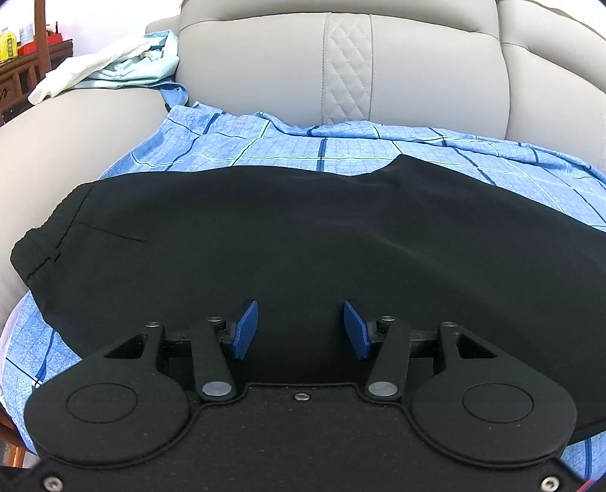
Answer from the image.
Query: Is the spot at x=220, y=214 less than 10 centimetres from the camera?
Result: No
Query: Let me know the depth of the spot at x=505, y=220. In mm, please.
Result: That's 220 millimetres.
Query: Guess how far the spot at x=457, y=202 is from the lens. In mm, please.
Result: Close to 238 millimetres.
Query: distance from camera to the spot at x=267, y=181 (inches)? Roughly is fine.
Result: Close to 10 inches.
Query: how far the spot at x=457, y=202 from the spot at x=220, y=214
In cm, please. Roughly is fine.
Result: Around 21 centimetres, point to point.
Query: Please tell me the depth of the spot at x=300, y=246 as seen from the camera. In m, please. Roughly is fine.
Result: It's 0.20 metres away.
